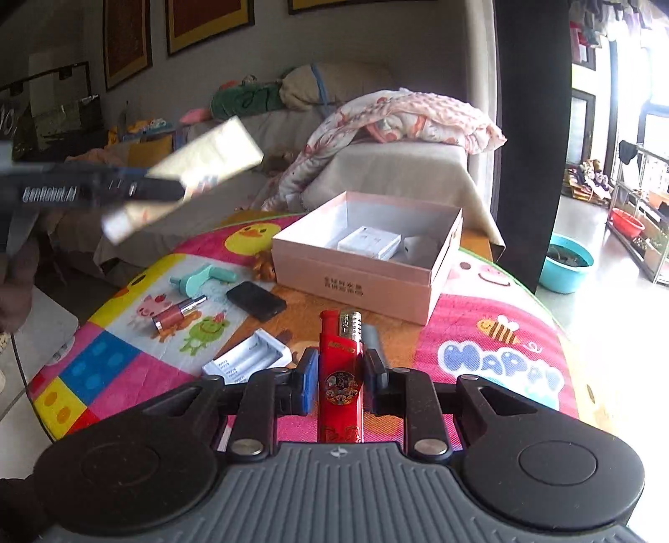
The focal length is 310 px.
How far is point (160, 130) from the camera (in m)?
1.524
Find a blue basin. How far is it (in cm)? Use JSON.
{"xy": [565, 270], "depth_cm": 108.2}
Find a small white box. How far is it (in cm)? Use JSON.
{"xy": [370, 243], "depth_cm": 43.2}
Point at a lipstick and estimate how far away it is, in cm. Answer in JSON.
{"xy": [180, 313], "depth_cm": 34.3}
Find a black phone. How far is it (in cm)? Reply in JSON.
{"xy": [256, 301], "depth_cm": 36.9}
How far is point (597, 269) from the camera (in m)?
1.340
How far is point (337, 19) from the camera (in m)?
1.027
